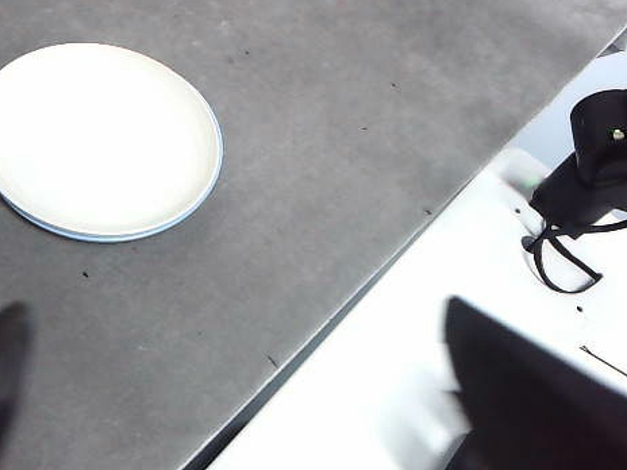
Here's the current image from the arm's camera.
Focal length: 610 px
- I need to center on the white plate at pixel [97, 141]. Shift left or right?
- Left.
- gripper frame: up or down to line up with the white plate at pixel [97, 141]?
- Down.
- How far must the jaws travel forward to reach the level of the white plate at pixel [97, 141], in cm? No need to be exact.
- 40 cm.
